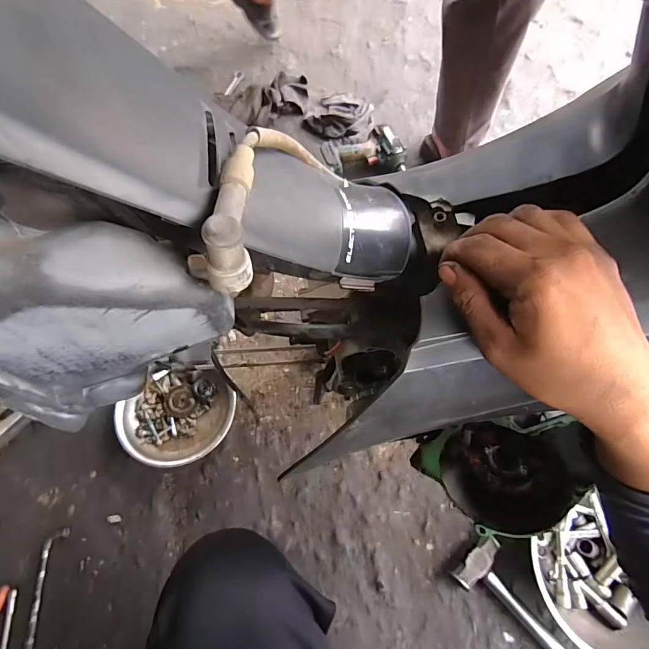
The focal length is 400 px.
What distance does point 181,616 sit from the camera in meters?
0.332

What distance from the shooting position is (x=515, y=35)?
63.4cm

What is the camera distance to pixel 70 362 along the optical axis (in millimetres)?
227

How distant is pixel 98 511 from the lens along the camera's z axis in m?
0.684

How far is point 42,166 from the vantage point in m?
0.149

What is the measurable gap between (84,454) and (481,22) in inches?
39.19

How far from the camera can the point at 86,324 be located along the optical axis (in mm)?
206

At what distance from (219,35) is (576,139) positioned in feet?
4.072

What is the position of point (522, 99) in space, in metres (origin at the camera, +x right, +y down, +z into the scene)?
(0.556, -0.630, 1.112)

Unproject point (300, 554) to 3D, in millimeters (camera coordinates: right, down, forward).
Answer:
(-40, 391, 674)

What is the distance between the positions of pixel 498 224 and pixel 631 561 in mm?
271

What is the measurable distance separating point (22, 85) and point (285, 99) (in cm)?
101.9

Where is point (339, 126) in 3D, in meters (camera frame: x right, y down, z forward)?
(0.039, -0.515, 1.030)

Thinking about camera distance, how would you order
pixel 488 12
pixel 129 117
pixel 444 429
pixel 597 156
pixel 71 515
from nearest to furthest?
pixel 129 117
pixel 597 156
pixel 444 429
pixel 488 12
pixel 71 515

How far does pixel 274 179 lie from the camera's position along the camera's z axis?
9.73 inches

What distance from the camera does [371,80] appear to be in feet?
3.716

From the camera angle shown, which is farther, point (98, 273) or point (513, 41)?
point (513, 41)

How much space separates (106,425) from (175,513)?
0.200 m

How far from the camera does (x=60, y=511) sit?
2.240 feet

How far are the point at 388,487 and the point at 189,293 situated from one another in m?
0.624

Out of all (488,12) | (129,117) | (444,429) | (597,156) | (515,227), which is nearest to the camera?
(129,117)

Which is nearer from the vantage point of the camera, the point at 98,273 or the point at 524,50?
the point at 98,273

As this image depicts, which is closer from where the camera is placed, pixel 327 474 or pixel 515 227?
pixel 515 227
